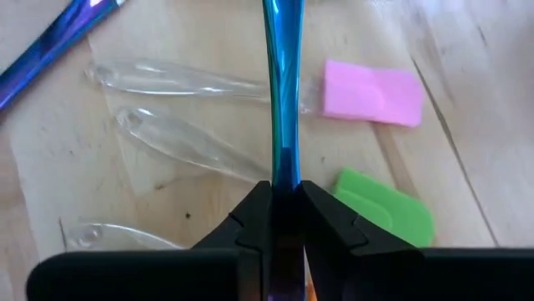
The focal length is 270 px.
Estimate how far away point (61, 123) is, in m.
0.133
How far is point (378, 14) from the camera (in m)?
0.168
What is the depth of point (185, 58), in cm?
14.7
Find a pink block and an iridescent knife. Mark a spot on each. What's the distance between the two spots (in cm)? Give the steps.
Pink block: at (370, 94), depth ≈ 15.4 cm
Iridescent knife: at (84, 12), depth ≈ 14.1 cm
Offset across the image ≈ 16.0 cm
Depth offset = 15.4 - 14.1 = 1.3 cm
Total distance = sqrt(offset across the image^2 + depth offset^2) = sqrt(16.0^2 + 1.3^2) = 16.1 cm
